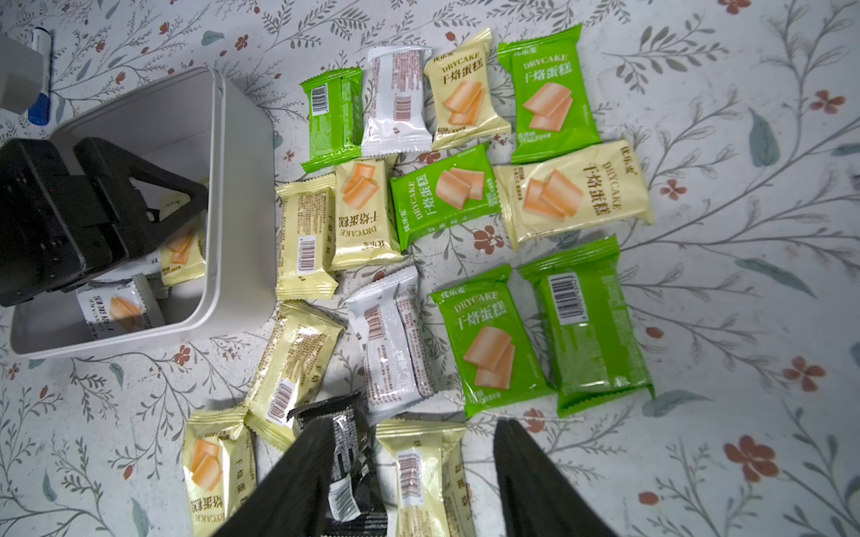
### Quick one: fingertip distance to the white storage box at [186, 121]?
About 33.5 centimetres.

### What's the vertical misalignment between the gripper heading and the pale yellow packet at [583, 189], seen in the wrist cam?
Up by 4.4 centimetres.

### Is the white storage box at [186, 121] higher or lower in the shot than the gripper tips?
Higher.

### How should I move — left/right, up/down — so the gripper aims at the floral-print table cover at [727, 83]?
Right by 18.9 centimetres and up by 9.8 centimetres.

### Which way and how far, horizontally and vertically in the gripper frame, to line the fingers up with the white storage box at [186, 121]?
Left by 21.9 centimetres and up by 7.2 centimetres.

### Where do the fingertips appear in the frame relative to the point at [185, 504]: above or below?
Above.

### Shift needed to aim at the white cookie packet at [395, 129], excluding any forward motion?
Left by 1.8 centimetres and up by 7.1 centimetres.

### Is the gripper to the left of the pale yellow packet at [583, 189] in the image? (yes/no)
Yes.

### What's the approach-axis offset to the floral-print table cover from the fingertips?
About 15.0 centimetres.

